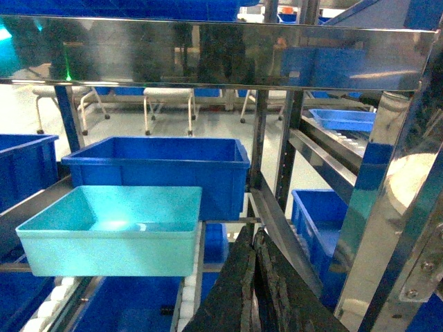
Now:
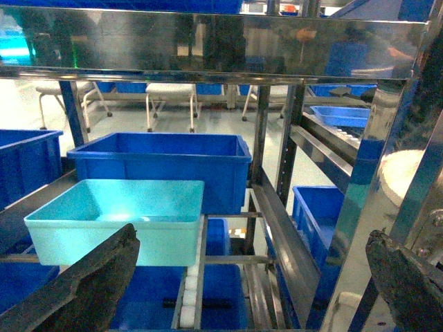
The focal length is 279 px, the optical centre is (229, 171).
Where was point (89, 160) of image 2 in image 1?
[84, 166]
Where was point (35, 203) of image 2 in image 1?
[29, 210]
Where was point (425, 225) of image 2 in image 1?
[430, 239]
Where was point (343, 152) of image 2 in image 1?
[343, 157]
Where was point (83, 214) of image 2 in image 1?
[78, 223]
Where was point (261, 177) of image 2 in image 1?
[259, 181]
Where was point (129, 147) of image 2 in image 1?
[125, 152]
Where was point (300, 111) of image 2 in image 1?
[299, 114]
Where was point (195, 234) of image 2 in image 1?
[193, 243]
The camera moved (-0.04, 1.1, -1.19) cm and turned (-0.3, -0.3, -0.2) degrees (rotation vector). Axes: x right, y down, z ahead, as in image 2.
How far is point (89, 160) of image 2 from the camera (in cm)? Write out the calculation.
In image 1: (84, 166)
Lens distortion: small
With the camera's turn undone = (84, 166) rotated by (0.3, 0.3, 0.2) degrees = (86, 164)
Disparity in y = 164 - 160 = 4 px, too small to triangulate
Estimated depth ~ 71.9 cm
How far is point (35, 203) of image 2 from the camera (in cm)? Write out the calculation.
In image 1: (29, 210)
Lens distortion: small
With the camera's turn undone = (29, 210) rotated by (0.3, 0.3, 0.2) degrees = (31, 208)
Disparity in y = 208 - 203 = 5 px, too small to triangulate
Estimated depth ~ 74.2 cm
